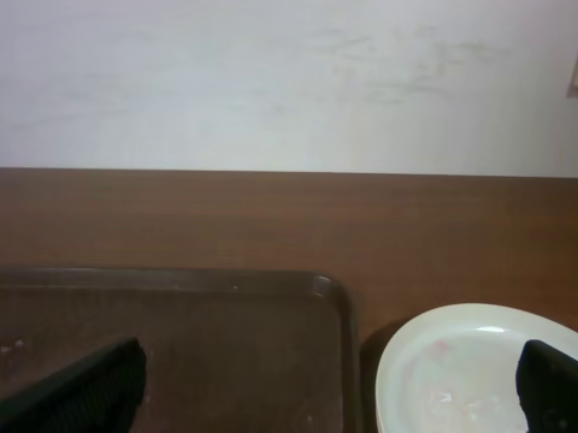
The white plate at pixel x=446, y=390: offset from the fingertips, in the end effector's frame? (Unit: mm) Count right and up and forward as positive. 83, -159, 131
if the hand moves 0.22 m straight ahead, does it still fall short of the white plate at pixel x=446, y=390 no
